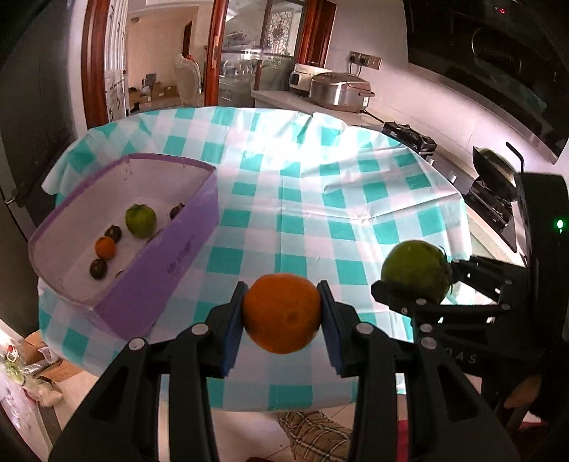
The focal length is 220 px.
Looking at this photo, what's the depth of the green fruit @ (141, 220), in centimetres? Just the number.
33.4
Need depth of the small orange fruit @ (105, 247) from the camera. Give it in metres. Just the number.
0.294
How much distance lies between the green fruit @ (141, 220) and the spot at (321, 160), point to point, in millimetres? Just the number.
500
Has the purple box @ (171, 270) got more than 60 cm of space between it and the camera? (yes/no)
no
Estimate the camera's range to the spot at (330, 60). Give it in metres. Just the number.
1.219
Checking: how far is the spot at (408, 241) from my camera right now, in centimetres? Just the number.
15.5
